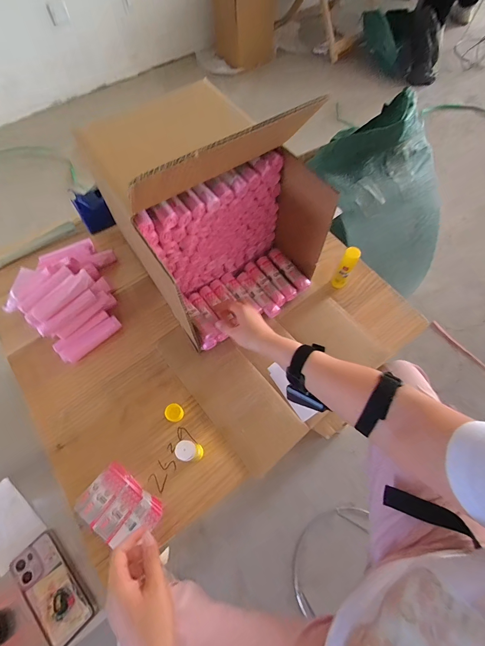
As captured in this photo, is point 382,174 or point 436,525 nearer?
point 436,525

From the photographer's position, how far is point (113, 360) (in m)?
0.62

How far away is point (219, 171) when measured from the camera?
19.49 inches

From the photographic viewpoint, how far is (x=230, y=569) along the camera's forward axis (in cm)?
86.8

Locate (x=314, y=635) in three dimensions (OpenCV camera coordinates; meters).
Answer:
(0.108, 0.469, 0.448)

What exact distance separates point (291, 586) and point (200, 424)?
65.0 centimetres

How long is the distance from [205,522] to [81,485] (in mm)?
530

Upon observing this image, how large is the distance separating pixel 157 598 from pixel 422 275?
3.923 ft

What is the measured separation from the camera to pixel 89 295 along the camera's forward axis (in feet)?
1.97

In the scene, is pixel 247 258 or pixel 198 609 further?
pixel 247 258

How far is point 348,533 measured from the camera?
2.855 ft

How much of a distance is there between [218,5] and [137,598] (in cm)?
256.3

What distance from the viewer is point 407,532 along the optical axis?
46.4cm

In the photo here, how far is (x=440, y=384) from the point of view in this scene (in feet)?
3.35

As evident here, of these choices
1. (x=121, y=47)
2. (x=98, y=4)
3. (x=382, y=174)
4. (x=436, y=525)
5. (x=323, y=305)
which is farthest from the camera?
(x=121, y=47)

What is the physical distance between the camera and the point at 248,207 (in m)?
0.57

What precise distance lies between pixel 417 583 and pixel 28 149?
2175mm

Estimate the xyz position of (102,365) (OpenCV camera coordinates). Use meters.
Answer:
(-0.287, 0.088, 0.613)

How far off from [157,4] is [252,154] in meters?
2.03

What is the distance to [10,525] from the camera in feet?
1.81

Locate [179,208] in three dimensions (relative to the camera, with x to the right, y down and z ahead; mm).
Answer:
(-103, -187, 488)

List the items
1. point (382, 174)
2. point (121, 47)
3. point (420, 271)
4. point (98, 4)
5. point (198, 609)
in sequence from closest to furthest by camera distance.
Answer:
point (198, 609) < point (382, 174) < point (420, 271) < point (98, 4) < point (121, 47)

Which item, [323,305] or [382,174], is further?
[382,174]
